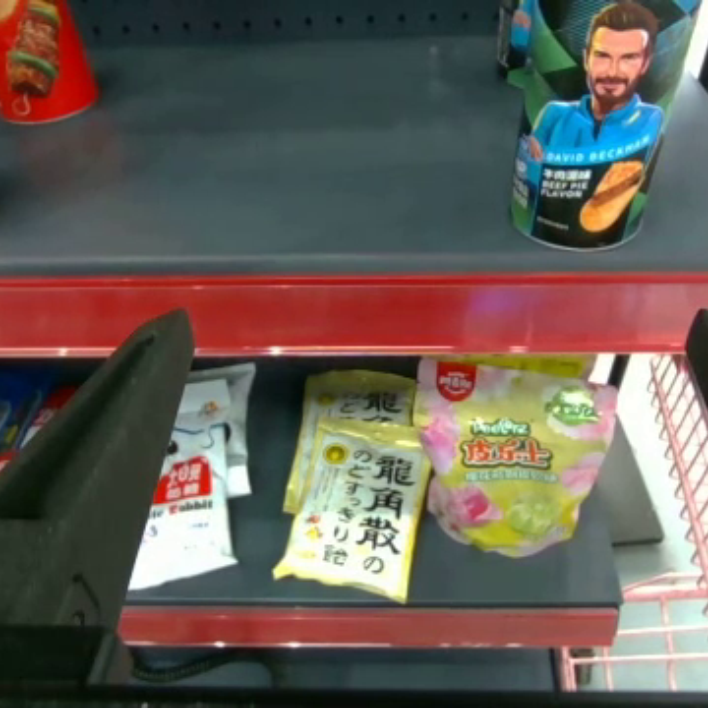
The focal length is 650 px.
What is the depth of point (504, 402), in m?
0.593
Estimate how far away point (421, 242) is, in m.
0.316
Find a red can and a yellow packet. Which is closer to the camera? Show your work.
Red can: at (20, 32), depth ≈ 39.1 cm
Yellow packet: at (356, 522), depth ≈ 68.1 cm
Comparison: 39.1 < 68.1
Closer to the camera: red can
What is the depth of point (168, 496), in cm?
68.4
